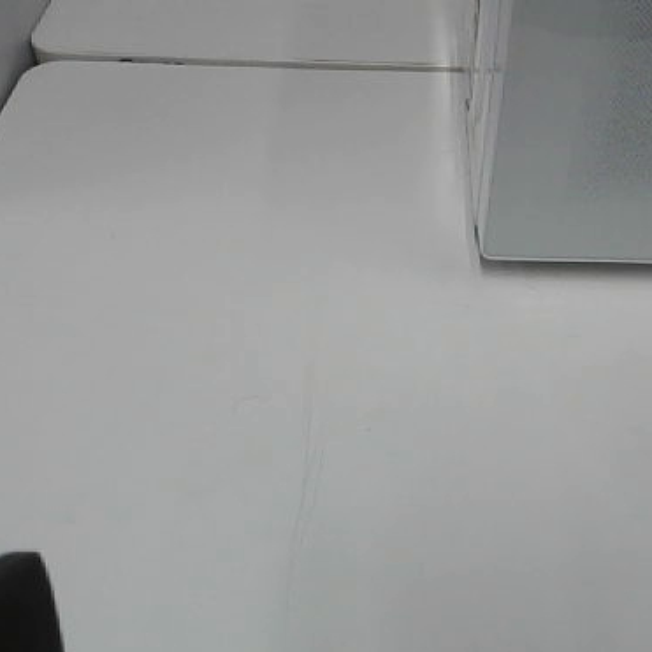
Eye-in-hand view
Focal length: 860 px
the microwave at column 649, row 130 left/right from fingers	right by 13.1 cm
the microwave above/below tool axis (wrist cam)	up by 3.4 cm
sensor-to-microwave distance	45.6 cm
